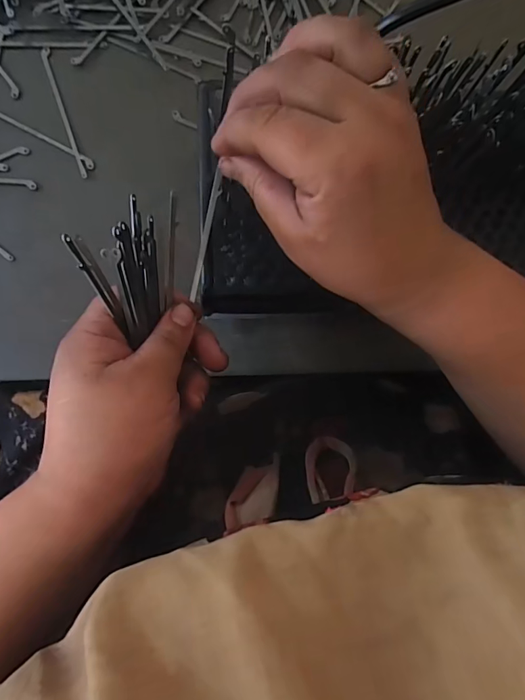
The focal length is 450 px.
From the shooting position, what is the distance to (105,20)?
36.0 centimetres

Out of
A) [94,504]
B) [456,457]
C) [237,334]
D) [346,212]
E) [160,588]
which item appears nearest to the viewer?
[160,588]

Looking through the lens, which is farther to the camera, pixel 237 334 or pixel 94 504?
pixel 237 334

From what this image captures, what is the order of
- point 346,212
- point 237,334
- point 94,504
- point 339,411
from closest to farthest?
point 346,212 → point 94,504 → point 339,411 → point 237,334

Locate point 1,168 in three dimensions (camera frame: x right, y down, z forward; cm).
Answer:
(-20.1, -14.0, 34.6)

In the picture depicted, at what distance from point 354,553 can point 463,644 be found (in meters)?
0.040

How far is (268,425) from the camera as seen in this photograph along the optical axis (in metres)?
0.301

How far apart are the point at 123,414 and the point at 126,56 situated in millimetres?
311

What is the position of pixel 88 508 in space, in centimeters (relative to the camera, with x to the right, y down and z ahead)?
(-8.0, 7.3, 20.6)

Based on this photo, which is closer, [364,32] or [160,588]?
[160,588]

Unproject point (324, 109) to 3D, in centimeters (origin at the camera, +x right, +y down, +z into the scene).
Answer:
(2.6, -10.0, 18.5)

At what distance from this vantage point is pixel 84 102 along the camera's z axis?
0.357 meters

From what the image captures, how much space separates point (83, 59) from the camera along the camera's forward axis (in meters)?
0.359

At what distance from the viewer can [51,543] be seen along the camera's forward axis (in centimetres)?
20.0

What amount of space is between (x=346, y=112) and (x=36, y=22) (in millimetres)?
320

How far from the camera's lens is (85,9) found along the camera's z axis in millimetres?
358

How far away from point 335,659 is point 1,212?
36.4 centimetres

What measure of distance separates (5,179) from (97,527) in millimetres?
282

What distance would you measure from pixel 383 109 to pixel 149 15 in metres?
0.279

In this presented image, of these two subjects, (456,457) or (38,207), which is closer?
(456,457)

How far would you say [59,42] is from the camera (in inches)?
14.10

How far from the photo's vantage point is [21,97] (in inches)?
13.84

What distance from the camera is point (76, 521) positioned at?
0.204 m
